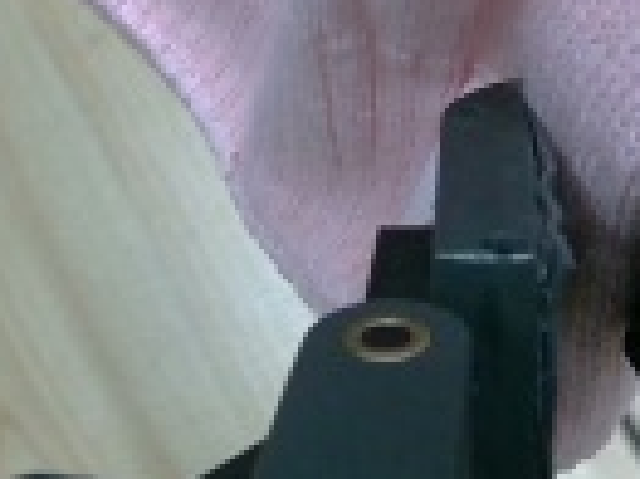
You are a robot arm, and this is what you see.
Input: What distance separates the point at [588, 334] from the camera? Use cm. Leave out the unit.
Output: 11
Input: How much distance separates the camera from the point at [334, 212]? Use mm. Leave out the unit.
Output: 153
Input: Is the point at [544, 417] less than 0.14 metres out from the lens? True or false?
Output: True
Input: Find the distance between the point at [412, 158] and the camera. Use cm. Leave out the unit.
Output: 14
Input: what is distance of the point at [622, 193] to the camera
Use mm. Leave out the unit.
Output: 93
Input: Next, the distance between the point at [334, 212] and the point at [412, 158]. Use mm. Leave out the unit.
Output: 19
